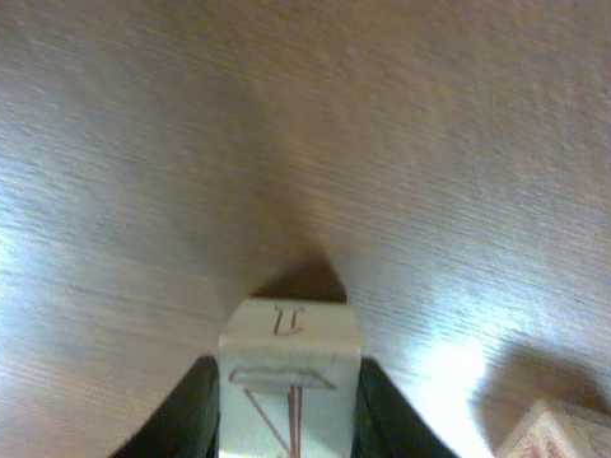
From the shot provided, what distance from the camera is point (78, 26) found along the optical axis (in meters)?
0.089

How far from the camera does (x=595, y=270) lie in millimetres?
113

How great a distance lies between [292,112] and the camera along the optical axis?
9.7cm

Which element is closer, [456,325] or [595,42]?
[595,42]

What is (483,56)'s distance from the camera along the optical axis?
9.3 cm

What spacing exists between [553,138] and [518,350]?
61 millimetres

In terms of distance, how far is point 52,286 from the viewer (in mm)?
113

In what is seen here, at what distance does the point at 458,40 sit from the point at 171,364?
0.116 metres

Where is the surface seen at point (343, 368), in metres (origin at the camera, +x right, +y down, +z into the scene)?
(0.008, 0.028, 0.084)

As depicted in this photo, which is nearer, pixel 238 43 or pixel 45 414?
pixel 238 43

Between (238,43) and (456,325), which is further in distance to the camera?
(456,325)

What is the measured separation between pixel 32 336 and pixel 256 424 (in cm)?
8.0

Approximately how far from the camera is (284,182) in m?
0.103

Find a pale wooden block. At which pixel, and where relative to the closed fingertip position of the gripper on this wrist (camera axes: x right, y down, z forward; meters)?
[289, 333], offset (0.001, -0.012, -0.006)

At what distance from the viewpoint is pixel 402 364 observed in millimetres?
124

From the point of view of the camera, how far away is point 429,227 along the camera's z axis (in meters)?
0.108

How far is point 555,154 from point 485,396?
7.4 cm

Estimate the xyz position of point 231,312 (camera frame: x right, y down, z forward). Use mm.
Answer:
(-21, 24, 116)
